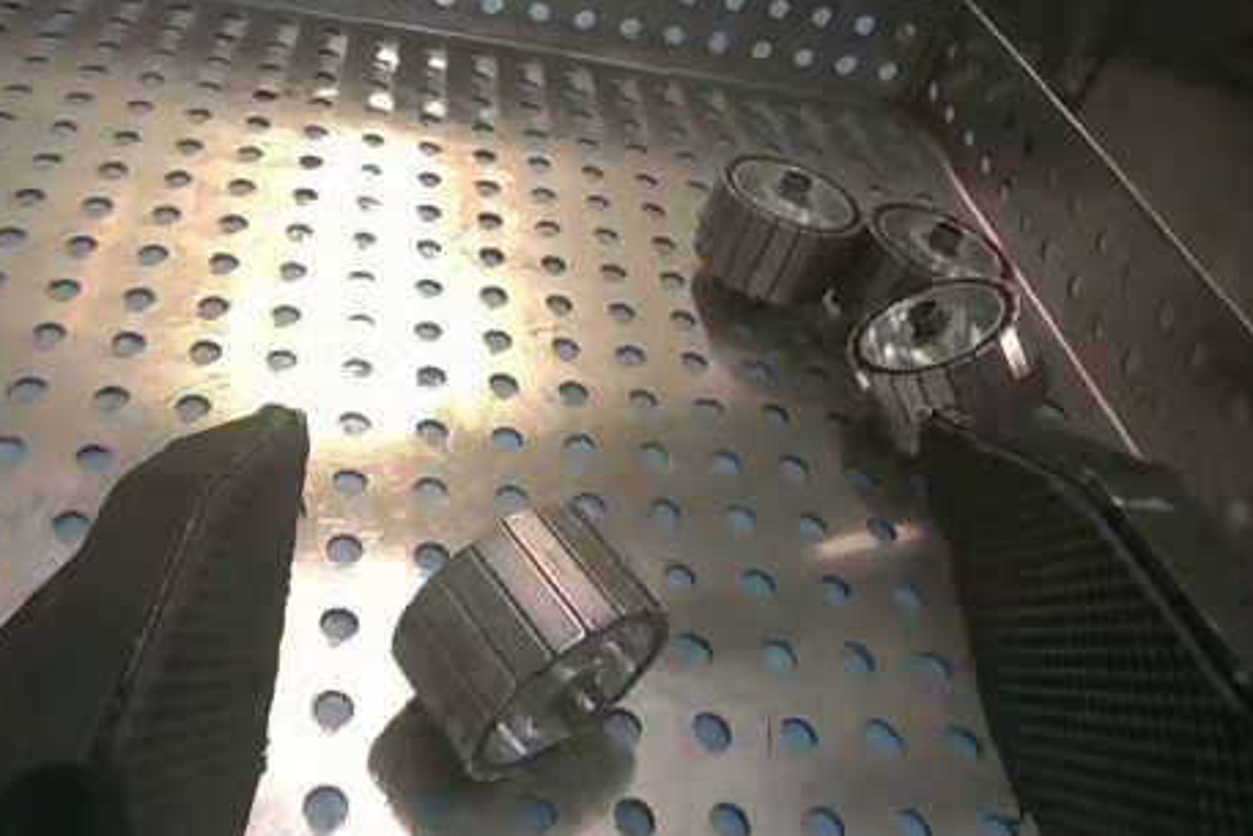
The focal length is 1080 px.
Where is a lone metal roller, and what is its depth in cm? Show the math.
Location: (533, 640)
Edge pixels: (430, 714), (622, 560)
Size in the image = √((622 − 430)² + (714 − 560)²) = 246 px
Real size ≈ 3.5 cm
Distance from the camera = focal length × real size ÷ size in the image = 1080 × 3.5 ÷ 246 = 15.4 cm
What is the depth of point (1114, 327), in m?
0.267
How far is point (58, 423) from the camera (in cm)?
19.1
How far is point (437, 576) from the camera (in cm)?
15.2
